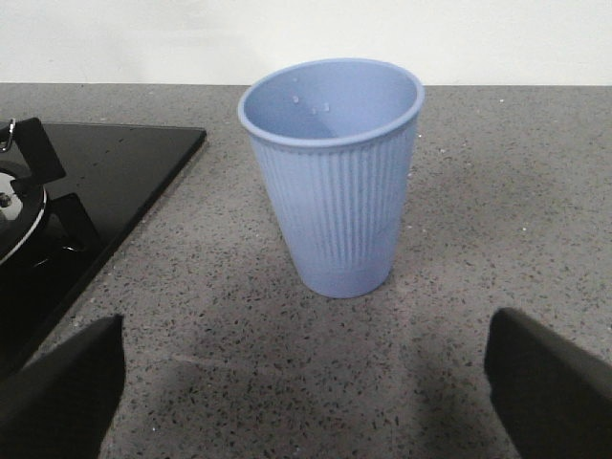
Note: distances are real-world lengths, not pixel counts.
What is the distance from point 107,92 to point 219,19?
15.6 cm

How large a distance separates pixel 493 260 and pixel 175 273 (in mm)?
186

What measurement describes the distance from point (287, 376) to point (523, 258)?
0.146 m

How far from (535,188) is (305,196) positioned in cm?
18.8

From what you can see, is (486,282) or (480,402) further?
(486,282)

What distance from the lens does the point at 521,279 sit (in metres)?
0.251

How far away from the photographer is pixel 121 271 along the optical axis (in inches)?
11.45

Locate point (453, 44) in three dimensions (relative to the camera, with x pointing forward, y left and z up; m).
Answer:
(0.408, -0.125, 0.152)

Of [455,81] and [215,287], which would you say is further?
[455,81]

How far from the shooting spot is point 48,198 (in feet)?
1.134

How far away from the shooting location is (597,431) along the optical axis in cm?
7.2

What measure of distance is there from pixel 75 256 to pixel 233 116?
0.199 meters

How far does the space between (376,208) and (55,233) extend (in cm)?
22.8

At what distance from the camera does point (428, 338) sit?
0.229 metres

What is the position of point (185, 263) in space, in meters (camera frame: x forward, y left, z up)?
(0.290, 0.076, -0.027)

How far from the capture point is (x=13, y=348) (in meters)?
0.244

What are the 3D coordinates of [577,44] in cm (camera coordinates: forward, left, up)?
(38.4, -21.7, 14.2)

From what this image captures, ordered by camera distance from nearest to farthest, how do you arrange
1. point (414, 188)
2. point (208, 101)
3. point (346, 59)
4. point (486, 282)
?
point (346, 59)
point (486, 282)
point (414, 188)
point (208, 101)

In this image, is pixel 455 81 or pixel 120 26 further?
pixel 120 26

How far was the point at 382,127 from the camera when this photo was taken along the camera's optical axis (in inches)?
6.94

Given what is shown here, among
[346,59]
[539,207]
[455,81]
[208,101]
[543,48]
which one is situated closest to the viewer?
[346,59]

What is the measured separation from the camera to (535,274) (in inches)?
9.95

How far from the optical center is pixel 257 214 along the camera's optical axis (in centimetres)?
32.0
